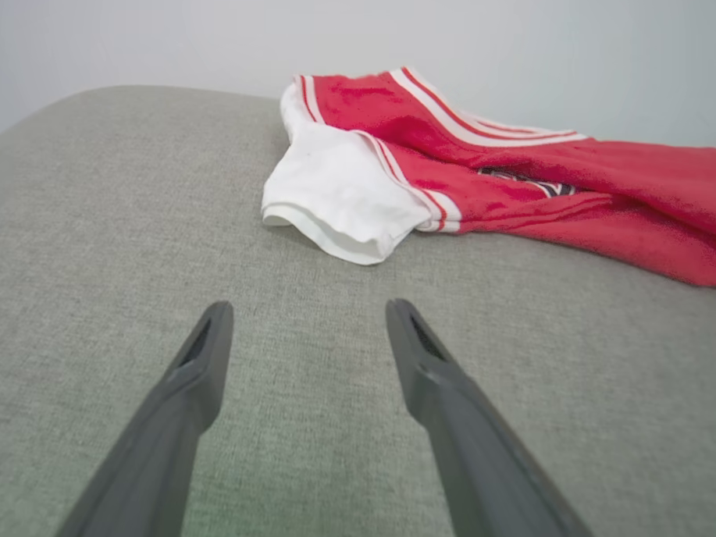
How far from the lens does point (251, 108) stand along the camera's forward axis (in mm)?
336

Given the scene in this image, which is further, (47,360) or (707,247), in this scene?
(707,247)

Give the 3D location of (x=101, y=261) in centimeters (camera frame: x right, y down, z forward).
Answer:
(-12.9, -0.3, 17.9)

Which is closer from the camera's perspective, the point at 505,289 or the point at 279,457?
the point at 279,457

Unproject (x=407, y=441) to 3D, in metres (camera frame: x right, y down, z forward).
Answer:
(0.018, 0.064, 0.147)

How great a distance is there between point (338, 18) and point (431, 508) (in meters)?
0.476

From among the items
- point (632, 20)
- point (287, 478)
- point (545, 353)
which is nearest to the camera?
point (287, 478)

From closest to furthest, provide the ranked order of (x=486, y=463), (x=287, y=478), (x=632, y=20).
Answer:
(x=486, y=463) < (x=287, y=478) < (x=632, y=20)

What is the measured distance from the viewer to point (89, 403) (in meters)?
0.134

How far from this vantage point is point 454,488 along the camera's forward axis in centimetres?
7.0

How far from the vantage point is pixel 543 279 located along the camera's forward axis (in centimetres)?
21.4

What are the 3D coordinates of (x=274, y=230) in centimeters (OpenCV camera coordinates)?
(-4.7, -2.1, 21.1)

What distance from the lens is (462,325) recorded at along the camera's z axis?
0.185m

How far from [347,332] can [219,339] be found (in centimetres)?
9.0

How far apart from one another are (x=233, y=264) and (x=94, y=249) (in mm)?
75

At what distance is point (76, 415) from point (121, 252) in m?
0.085

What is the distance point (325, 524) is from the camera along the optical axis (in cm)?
12.6

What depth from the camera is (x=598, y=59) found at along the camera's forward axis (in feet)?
1.517

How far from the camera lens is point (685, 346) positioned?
199 millimetres

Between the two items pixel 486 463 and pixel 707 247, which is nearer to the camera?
pixel 486 463

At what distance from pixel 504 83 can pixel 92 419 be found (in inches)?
20.82

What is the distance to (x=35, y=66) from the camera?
45.2 centimetres

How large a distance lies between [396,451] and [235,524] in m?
0.060
